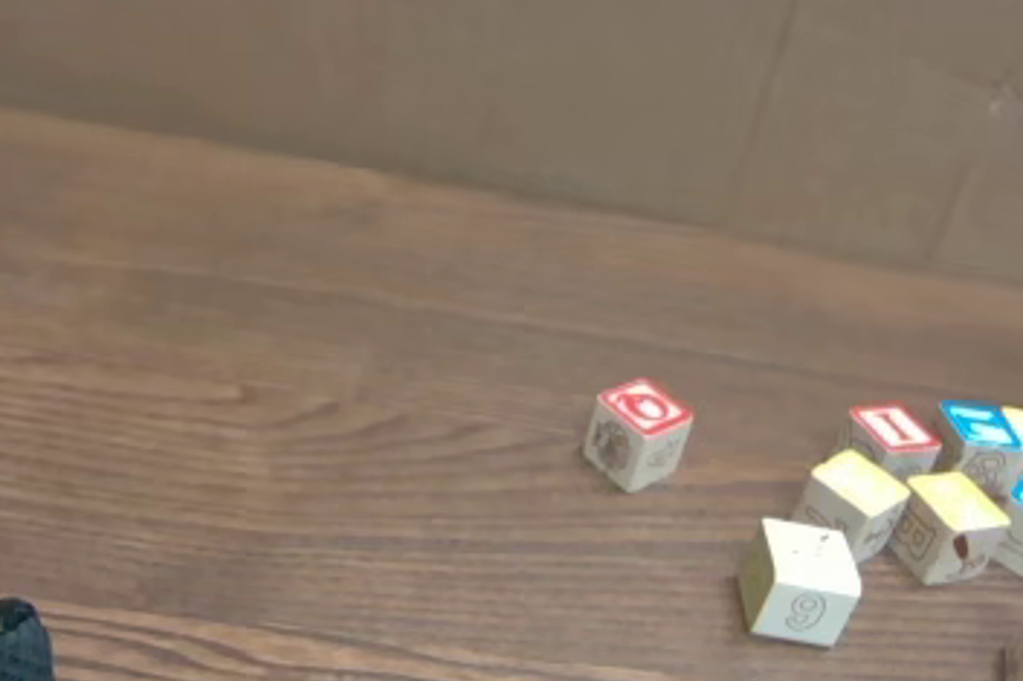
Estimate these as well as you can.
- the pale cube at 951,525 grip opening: 4.1 centimetres
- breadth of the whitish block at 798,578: 4.2 centimetres
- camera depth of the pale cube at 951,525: 35.4 centimetres
